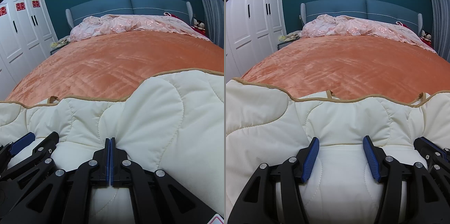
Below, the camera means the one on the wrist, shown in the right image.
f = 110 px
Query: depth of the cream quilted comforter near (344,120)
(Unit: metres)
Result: 0.124
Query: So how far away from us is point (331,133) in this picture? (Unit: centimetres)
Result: 12.0
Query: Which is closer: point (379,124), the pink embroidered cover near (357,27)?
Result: point (379,124)
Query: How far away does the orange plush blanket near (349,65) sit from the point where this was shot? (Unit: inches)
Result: 11.5
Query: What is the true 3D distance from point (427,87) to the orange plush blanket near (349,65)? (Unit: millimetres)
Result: 239
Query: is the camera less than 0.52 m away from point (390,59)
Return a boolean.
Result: true
